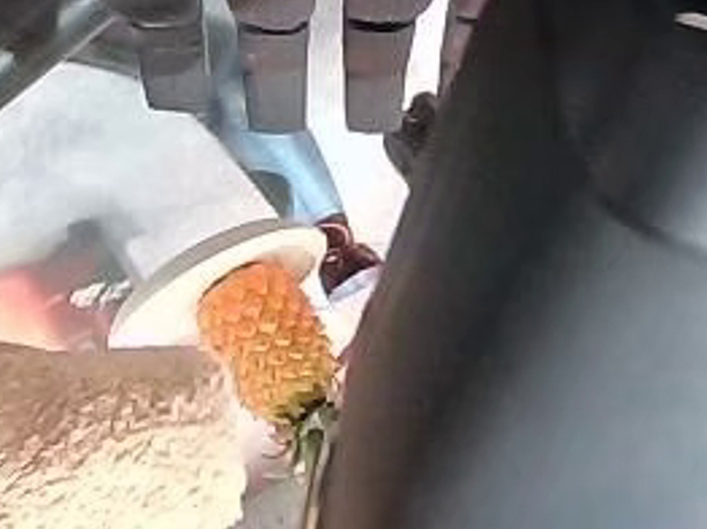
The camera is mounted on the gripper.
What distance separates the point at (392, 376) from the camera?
7.3 cm
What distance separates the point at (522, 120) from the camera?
5.6 cm
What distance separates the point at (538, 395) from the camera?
6.3 cm
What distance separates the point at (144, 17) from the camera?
13.5 cm
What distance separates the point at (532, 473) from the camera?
6.8 cm
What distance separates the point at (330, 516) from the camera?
8.8 cm
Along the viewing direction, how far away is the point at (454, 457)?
7.0 cm
